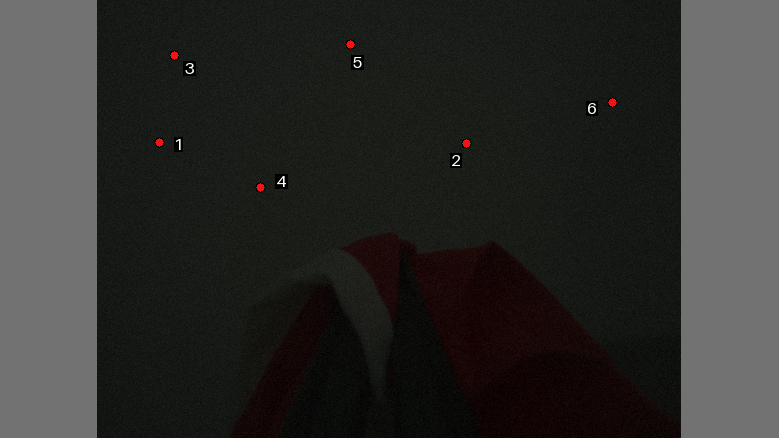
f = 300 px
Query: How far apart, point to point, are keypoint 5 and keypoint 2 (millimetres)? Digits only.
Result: 260
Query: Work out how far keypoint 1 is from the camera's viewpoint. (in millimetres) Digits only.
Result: 562
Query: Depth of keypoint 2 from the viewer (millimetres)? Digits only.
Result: 564
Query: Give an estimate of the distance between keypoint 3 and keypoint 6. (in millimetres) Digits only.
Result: 799
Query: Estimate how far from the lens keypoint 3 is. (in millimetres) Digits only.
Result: 538
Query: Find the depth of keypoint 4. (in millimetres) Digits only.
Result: 577
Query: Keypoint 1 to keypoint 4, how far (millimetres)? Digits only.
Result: 203
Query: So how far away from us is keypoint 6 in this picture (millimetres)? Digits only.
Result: 547
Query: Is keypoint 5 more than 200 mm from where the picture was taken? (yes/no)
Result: Yes.
